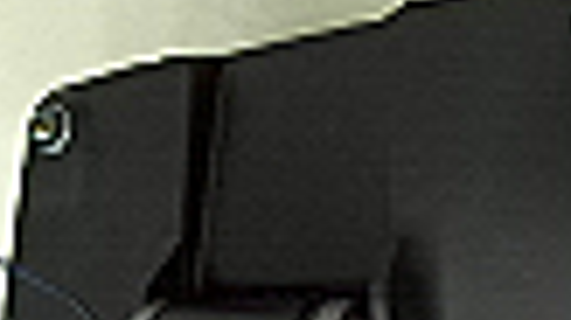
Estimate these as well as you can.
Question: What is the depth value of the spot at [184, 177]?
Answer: 57.7 centimeters

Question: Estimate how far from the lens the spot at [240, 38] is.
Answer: 90.0 centimeters

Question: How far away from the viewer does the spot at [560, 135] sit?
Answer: 43.3 centimeters

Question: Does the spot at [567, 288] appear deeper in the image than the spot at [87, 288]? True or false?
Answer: False

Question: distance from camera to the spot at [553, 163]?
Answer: 43.3 centimeters

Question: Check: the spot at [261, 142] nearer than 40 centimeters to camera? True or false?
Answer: False

